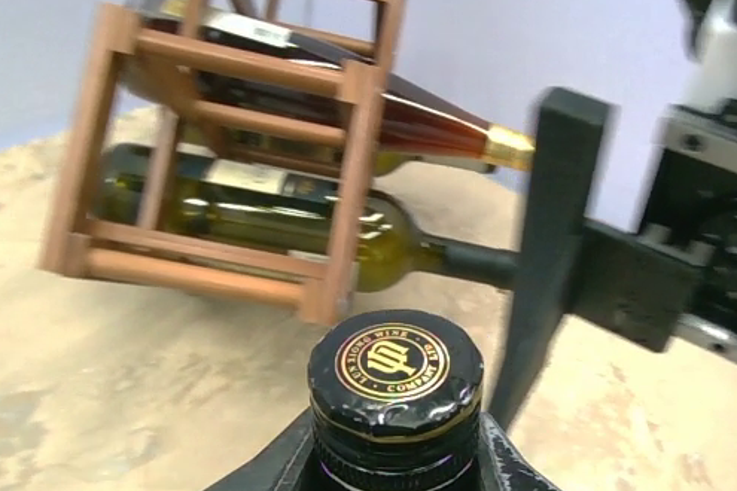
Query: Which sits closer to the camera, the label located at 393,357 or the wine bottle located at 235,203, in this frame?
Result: the label
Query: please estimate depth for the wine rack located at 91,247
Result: ~28.6 cm
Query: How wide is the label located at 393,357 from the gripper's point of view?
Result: ~1.9 cm
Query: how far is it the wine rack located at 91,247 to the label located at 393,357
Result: ~23.4 cm
